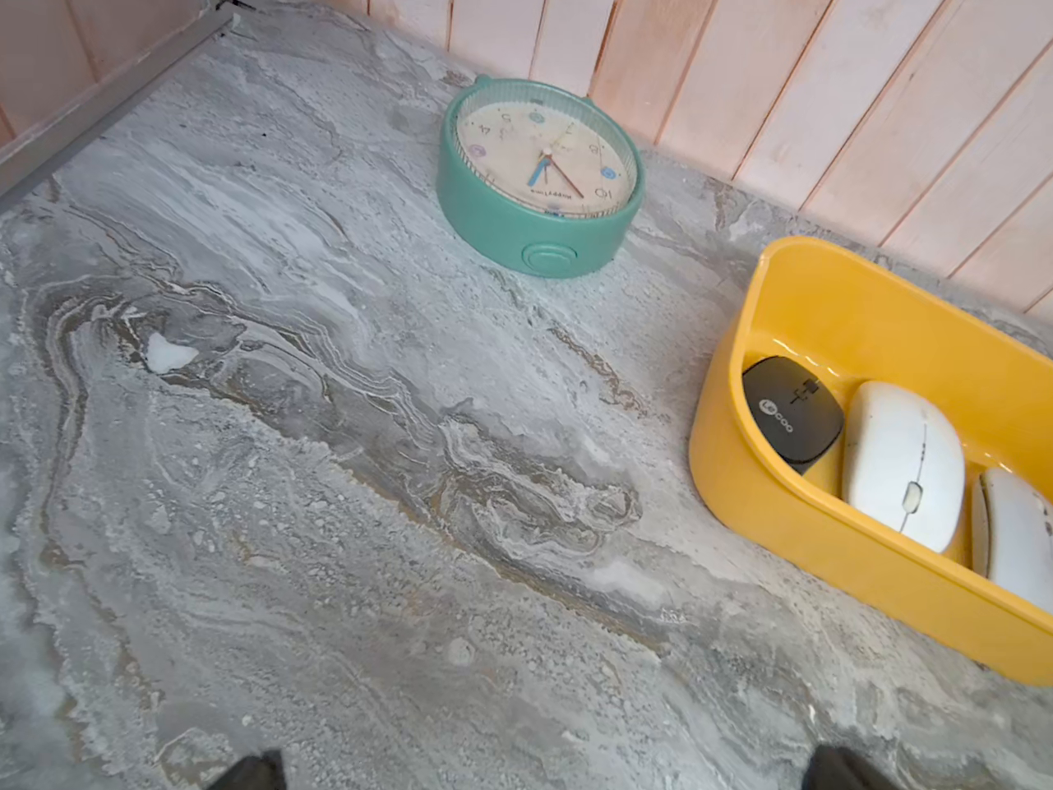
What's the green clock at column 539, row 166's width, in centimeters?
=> I'd say 11.3 centimeters.
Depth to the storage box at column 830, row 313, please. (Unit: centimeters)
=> I'd say 31.7 centimeters.
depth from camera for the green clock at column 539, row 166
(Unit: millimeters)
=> Roughly 323 millimeters from the viewpoint.
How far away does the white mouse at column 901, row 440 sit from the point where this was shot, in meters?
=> About 0.282 meters.
